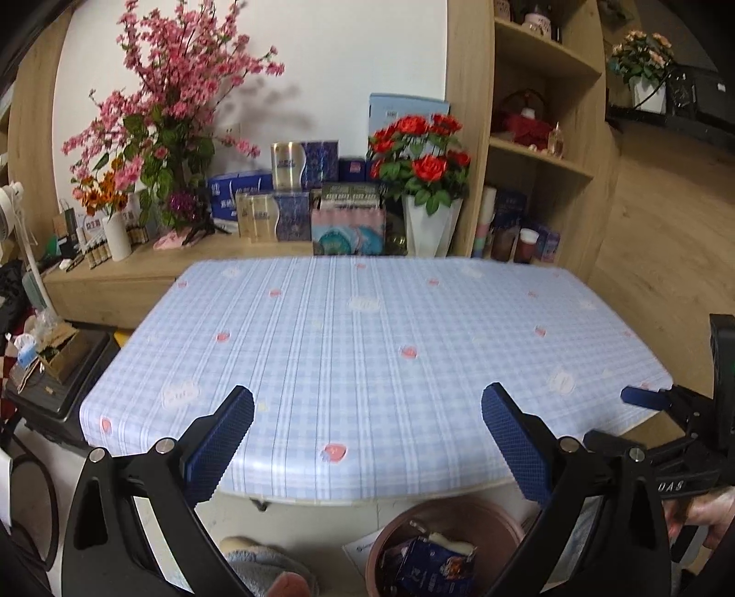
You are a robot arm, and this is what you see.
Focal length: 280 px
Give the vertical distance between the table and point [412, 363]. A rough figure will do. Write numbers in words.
Zero centimetres.
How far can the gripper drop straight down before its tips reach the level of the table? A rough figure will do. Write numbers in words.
Twenty-one centimetres.
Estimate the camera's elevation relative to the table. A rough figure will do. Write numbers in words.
Thirty-one centimetres.
